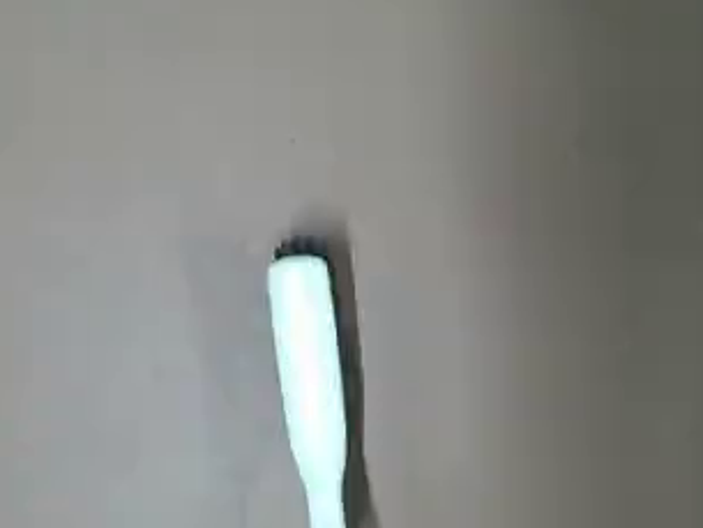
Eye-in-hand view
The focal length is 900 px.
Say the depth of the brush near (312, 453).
56.6 cm
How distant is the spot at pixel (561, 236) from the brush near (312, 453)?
22.0 cm
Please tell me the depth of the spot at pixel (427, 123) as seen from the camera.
60.1 cm
